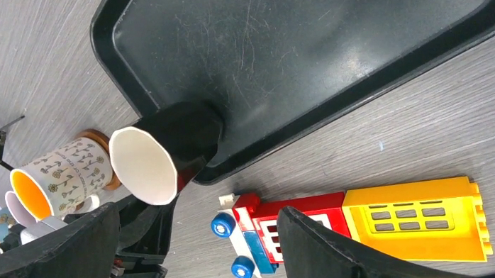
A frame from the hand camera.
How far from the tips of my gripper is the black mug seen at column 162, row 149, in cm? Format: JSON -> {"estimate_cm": 13}
